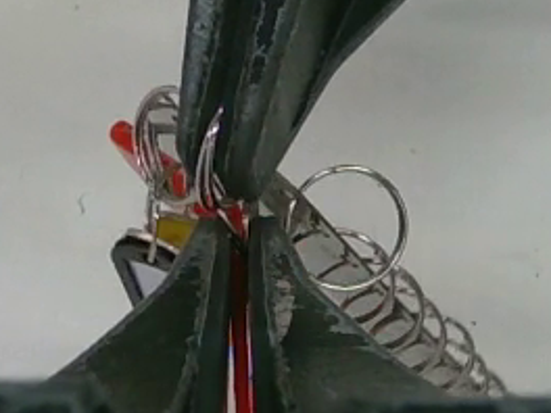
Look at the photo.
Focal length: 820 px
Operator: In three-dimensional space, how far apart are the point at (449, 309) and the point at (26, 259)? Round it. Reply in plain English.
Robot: That's roughly 19 centimetres.
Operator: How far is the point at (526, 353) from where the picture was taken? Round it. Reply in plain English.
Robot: I'd estimate 29 centimetres.
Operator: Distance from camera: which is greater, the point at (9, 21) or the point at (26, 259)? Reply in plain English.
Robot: It would be the point at (9, 21).
